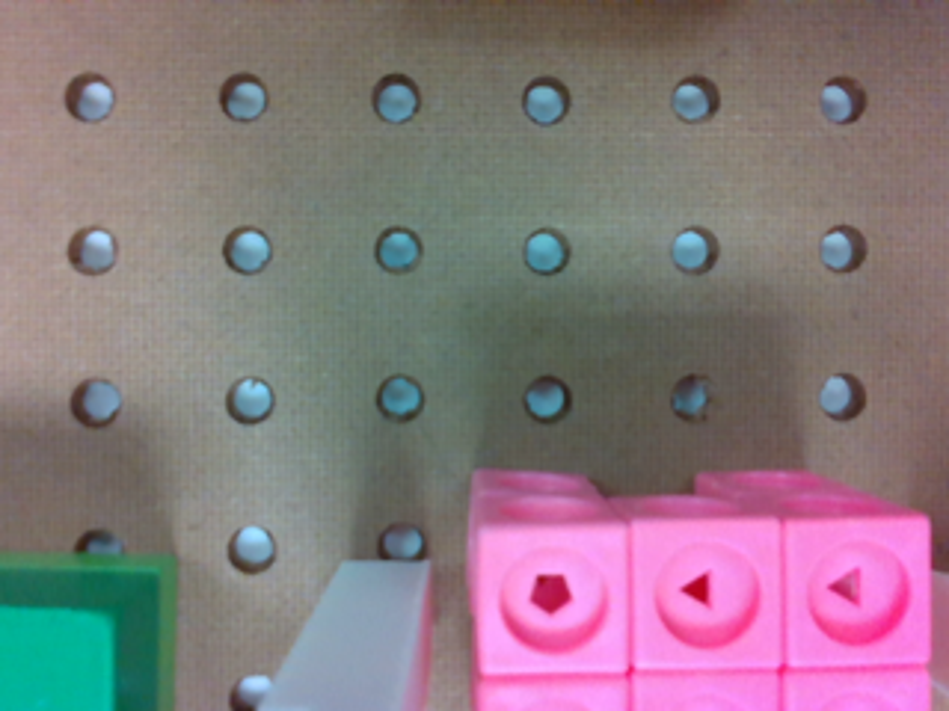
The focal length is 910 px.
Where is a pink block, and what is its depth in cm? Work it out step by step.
Location: (704, 564)
Endpoints: (696, 499), (696, 668)
Apparent size = 668 − 499 = 169 px
Real size ≈ 2.3 cm
Distance from the camera = focal length × real size / apparent size = 910 × 2.3 / 169 = 12.4 cm
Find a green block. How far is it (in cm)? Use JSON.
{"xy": [87, 620], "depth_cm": 12.4}
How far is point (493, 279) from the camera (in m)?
0.155
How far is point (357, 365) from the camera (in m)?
0.155
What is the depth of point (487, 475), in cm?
15.2
